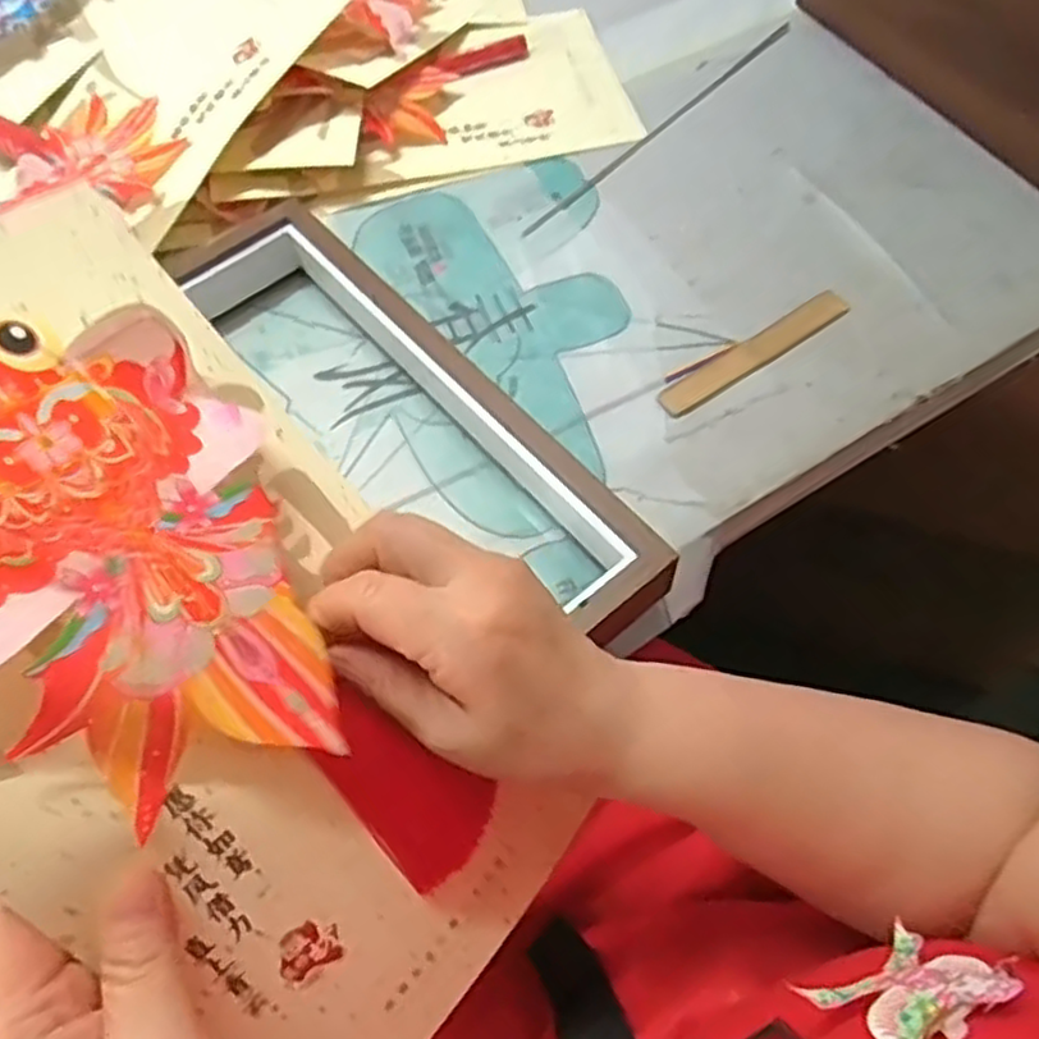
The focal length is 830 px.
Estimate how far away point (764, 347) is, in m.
0.507
